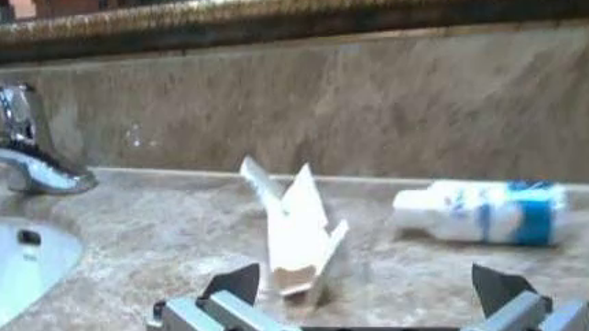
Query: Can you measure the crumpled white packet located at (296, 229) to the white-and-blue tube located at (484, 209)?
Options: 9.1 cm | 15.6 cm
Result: 15.6 cm
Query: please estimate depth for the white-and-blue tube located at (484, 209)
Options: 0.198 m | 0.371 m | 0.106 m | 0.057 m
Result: 0.371 m
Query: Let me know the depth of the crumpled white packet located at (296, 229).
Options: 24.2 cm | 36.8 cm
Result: 36.8 cm
